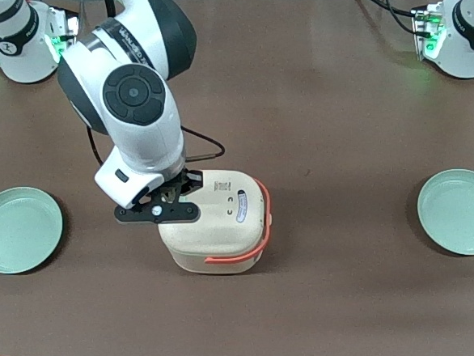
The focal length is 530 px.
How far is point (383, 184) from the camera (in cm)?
118.2
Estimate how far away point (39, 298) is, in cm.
110.9
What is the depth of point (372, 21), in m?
1.345
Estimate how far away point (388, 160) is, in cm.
120.6
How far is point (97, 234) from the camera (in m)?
1.159
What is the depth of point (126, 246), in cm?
114.4
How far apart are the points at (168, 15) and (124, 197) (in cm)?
23.4
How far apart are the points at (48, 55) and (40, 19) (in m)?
0.080
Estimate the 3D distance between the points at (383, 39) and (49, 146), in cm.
85.2
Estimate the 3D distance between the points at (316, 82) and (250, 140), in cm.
22.7
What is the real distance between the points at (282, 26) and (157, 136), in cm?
86.5
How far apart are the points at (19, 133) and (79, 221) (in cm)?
27.9
